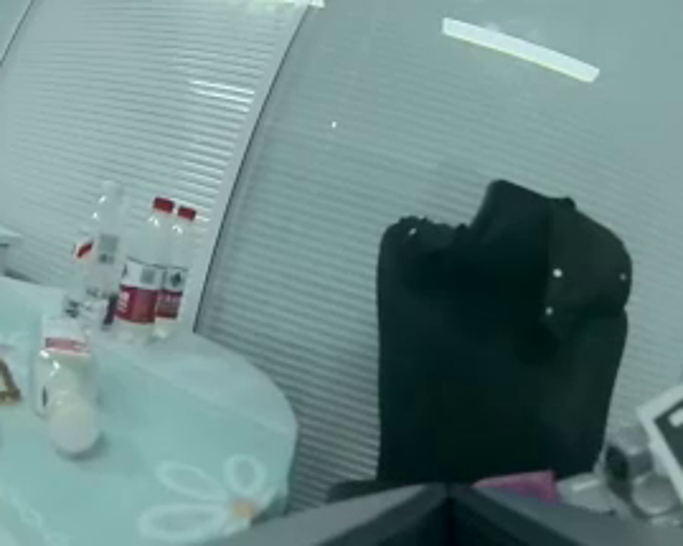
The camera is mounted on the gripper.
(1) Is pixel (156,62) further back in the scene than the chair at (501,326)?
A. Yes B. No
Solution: A
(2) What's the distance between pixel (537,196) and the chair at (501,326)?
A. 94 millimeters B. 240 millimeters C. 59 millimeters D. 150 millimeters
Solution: B
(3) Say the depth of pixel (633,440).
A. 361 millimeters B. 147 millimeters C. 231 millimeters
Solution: B
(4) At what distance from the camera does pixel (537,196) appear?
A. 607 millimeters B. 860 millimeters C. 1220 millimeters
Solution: A
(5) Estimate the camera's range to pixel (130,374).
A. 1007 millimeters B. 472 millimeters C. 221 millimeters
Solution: B
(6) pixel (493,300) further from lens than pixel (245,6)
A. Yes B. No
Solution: B
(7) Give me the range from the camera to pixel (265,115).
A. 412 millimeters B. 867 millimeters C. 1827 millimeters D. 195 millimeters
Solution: B
